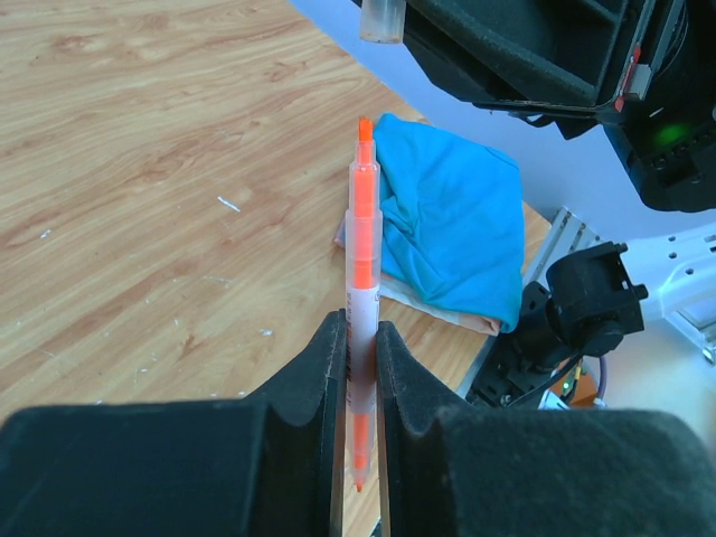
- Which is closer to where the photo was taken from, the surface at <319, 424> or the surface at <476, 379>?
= surface at <319, 424>
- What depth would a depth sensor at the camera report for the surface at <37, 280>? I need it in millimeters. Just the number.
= 330
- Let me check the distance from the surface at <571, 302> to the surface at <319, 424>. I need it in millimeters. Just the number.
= 378
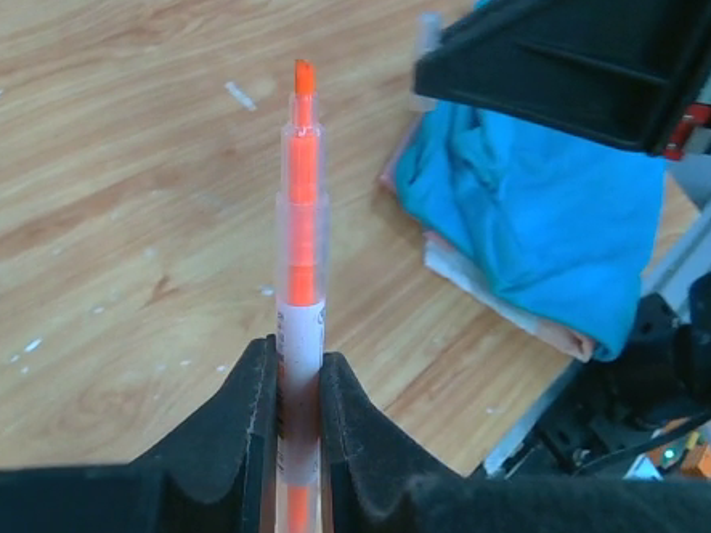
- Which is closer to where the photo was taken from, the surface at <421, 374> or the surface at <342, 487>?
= surface at <342, 487>
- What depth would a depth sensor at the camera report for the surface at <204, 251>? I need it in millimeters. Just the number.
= 375
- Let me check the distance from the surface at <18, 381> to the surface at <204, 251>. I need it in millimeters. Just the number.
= 127
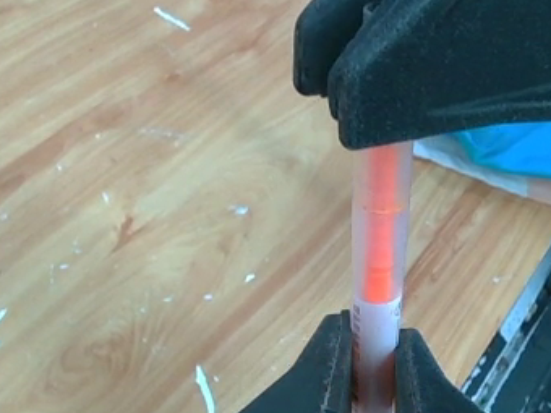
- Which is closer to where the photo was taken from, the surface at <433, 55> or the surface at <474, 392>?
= surface at <433, 55>
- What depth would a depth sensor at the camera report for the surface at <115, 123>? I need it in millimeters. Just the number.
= 394
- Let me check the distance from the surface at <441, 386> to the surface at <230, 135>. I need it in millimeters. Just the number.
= 324
